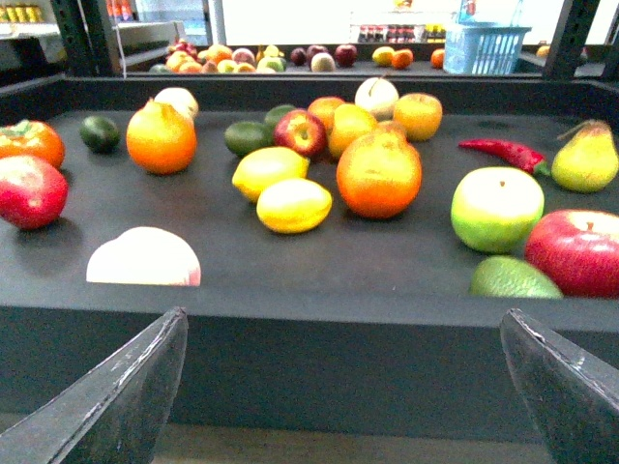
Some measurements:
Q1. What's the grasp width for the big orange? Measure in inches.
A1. 3.8 in

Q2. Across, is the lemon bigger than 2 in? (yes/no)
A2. Yes

